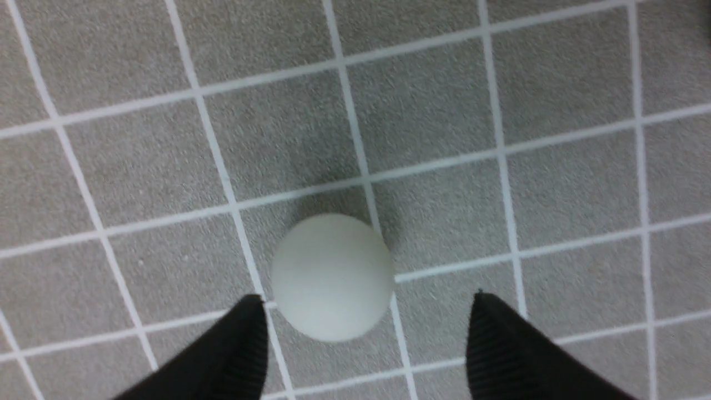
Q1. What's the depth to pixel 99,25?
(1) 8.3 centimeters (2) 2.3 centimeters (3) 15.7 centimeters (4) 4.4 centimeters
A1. 3

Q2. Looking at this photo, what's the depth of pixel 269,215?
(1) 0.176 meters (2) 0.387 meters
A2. 1

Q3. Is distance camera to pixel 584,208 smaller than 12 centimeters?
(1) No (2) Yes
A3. 1

